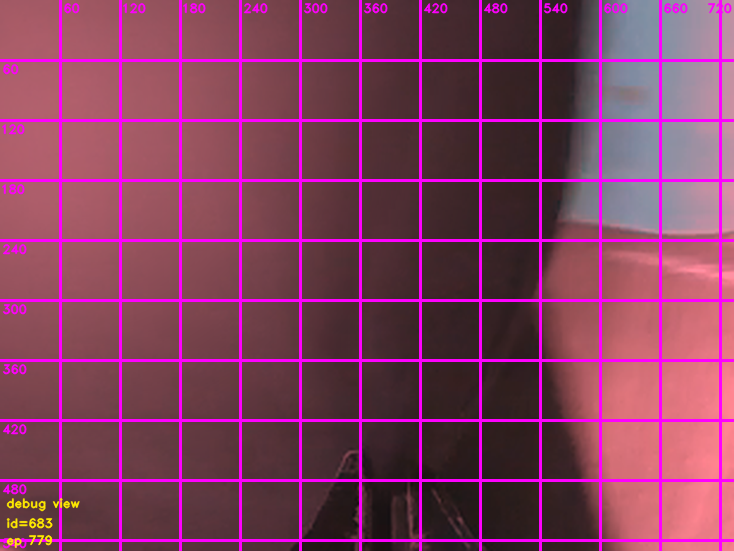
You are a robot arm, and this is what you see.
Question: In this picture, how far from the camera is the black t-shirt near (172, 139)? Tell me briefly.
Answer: Estimated at 165 mm.

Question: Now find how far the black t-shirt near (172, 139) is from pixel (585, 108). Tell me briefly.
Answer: It comes to 70 mm.

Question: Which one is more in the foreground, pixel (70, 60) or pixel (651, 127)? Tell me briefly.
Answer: Pixel (651, 127), it seems.

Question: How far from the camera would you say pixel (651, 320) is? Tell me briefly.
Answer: Estimated at 151 mm.

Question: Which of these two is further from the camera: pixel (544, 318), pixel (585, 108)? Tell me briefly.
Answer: Pixel (544, 318) lies farther out.

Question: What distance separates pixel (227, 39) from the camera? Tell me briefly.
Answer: The depth is 151 mm.

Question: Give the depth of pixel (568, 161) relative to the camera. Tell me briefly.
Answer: Close to 143 mm.

